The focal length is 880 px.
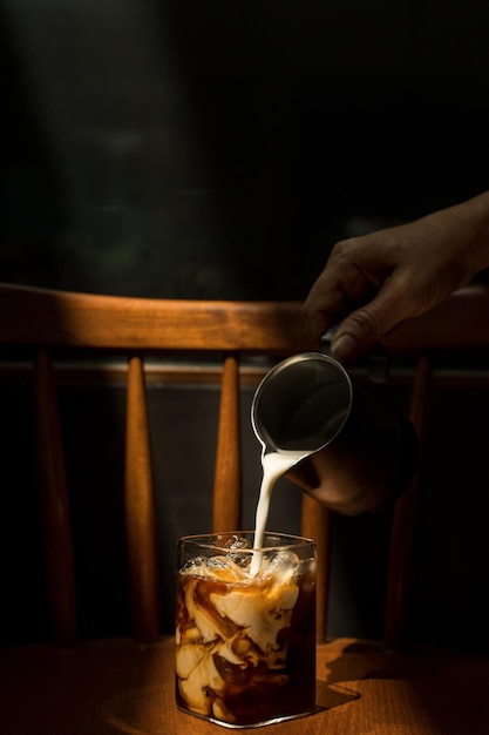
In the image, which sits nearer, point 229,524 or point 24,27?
point 229,524

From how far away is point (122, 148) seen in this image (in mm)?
1086

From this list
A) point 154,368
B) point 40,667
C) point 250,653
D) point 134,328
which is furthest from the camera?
point 154,368

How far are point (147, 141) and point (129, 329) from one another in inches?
13.5

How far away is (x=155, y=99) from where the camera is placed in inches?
42.9

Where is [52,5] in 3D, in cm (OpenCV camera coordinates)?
(-24, -45, 109)

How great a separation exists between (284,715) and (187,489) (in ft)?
1.69

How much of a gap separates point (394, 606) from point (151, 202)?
56 centimetres

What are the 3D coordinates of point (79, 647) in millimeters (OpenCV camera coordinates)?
(-148, 251, 785)

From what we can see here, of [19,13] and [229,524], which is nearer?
[229,524]

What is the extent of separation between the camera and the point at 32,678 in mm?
682

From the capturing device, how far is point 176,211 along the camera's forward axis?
1081 mm

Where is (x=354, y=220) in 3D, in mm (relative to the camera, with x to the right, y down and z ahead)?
(136, -181, 1078)

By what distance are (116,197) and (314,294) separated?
45cm

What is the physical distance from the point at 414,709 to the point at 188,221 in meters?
0.66

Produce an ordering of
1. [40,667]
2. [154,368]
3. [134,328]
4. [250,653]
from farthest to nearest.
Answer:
[154,368]
[134,328]
[40,667]
[250,653]

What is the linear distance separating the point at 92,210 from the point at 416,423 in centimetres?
50

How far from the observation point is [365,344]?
2.09ft

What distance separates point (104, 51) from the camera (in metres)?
1.09

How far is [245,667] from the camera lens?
0.55 metres

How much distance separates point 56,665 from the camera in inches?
28.4

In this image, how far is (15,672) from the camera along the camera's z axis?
2.29 feet

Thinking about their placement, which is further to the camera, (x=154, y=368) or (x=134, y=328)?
(x=154, y=368)
